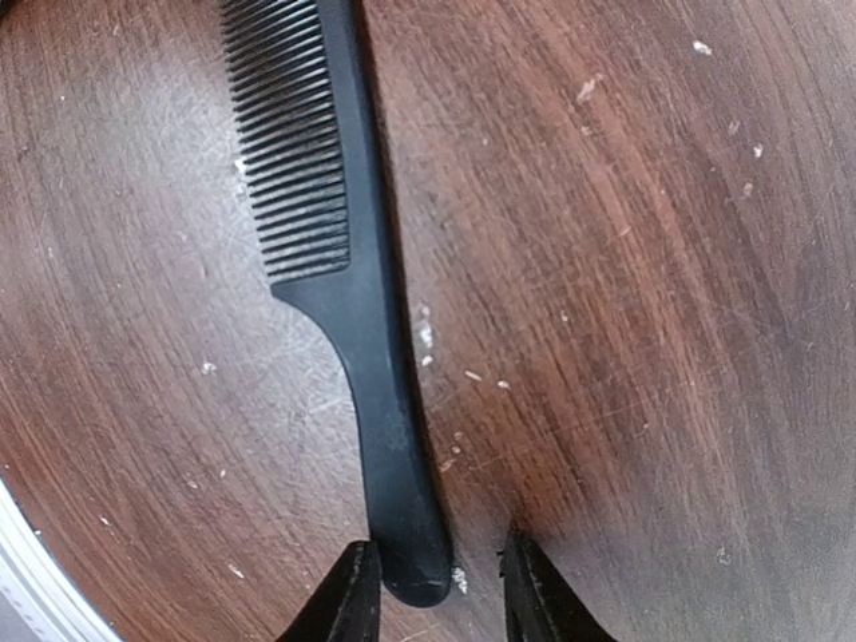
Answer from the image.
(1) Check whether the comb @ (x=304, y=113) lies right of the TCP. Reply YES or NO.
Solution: NO
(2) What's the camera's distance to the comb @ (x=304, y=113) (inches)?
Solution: 3.0 in
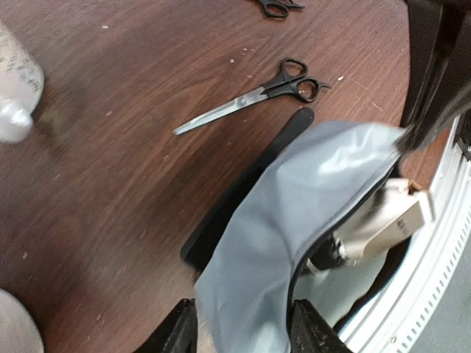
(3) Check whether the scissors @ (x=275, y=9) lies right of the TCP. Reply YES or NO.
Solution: YES
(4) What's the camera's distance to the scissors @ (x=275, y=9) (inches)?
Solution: 9.9 in
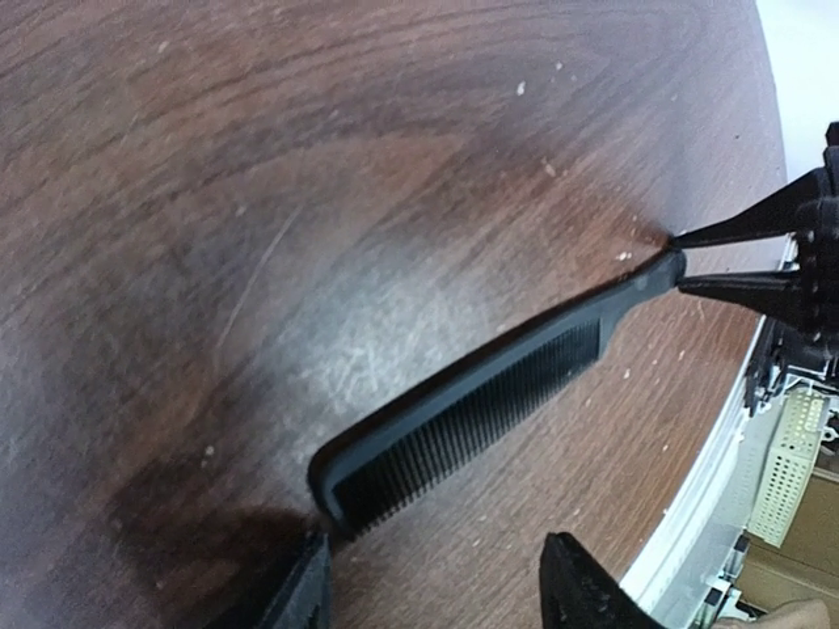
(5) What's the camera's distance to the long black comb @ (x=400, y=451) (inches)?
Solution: 4.1 in
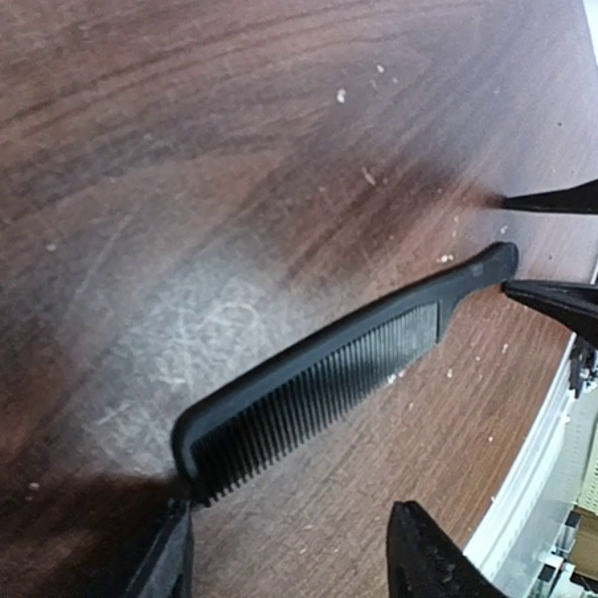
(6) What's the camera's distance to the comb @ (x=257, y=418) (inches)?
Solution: 4.2 in
